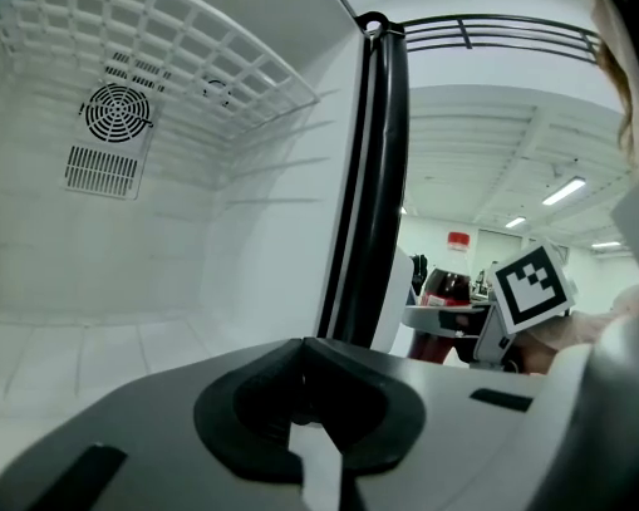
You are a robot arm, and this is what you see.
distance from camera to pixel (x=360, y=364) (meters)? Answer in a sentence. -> Seen from the camera, pixel (x=360, y=364) lies at a depth of 0.076 meters.
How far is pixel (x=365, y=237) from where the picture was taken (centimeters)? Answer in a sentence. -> Looking through the camera, pixel (x=365, y=237) is about 15.9 centimeters away.
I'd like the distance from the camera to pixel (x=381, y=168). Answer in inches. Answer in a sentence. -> Relative to the camera, pixel (x=381, y=168) sits at a depth of 6.1 inches.
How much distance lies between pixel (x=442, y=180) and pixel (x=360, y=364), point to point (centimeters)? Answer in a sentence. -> The 3D distance between pixel (x=442, y=180) and pixel (x=360, y=364) comes to 428.4 centimeters.
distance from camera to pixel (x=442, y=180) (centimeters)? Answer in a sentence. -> Pixel (x=442, y=180) appears at a camera distance of 326.8 centimeters.
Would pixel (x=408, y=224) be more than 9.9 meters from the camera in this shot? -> no
